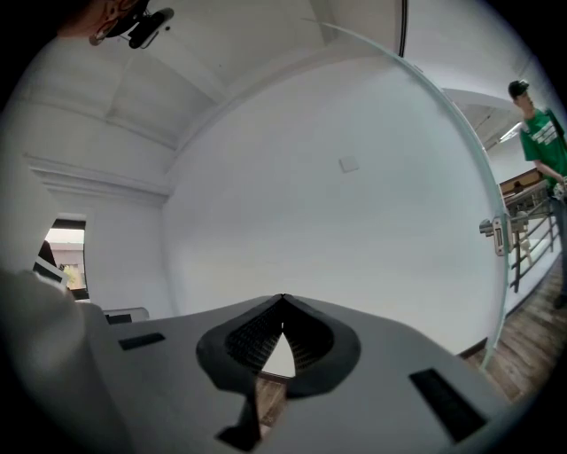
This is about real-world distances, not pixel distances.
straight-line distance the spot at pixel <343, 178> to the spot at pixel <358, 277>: 53.0 cm
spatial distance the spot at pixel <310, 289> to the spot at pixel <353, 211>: 48.2 cm
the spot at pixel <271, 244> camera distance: 81.1 cm
